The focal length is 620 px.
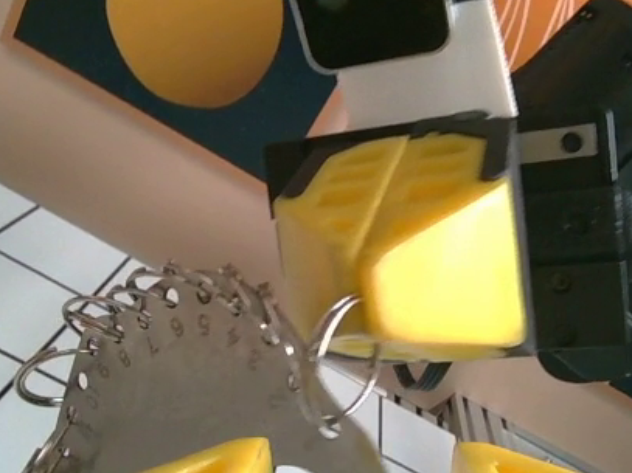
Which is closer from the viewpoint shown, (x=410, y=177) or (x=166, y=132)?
(x=410, y=177)

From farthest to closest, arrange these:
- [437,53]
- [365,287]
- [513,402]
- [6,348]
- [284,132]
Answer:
[513,402], [284,132], [6,348], [437,53], [365,287]

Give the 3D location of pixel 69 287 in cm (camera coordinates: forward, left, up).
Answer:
(54.6, 21.4, -4.5)

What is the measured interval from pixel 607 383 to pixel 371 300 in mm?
737

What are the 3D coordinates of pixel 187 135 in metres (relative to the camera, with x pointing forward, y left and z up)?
(0.670, 0.137, 0.108)

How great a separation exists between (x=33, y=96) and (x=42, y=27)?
7.3 centimetres

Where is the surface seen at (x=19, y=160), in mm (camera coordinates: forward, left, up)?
(693, 325, 83)

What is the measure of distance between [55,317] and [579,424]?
2.038 feet

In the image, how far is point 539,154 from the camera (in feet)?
0.568

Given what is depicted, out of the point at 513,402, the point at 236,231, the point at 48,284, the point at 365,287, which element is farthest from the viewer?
the point at 513,402

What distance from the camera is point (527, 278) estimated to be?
0.128 m

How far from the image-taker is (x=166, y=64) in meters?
0.643

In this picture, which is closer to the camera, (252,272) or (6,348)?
(6,348)

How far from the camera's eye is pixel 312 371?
112 millimetres

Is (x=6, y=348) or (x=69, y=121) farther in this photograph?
(x=69, y=121)

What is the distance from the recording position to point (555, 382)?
733 mm

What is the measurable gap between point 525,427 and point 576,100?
2.077 feet

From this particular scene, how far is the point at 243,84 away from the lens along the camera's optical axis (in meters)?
0.643

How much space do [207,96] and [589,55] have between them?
0.483 meters

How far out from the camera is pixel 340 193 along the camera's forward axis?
0.132 m

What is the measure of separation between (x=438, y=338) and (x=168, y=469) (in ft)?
0.168

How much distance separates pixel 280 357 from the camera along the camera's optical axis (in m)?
0.115

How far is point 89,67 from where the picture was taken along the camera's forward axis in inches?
25.66
